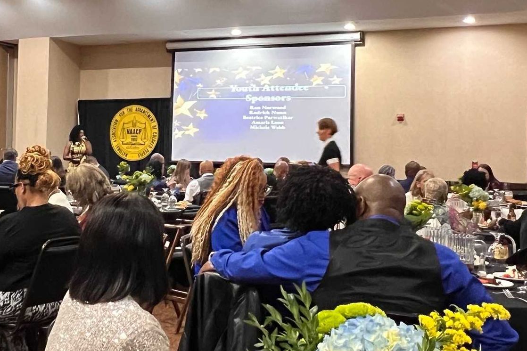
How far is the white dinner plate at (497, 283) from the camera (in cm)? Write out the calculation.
Endpoints: (482, 284), (514, 284)
Actual size ≈ 15.1 cm
Size in the image = 514 − 482 = 32 px
Focal length ≈ 640 px
Distance = focal length × actual size ÷ size in the image = 640 × 15.1 ÷ 32 = 302.0 cm
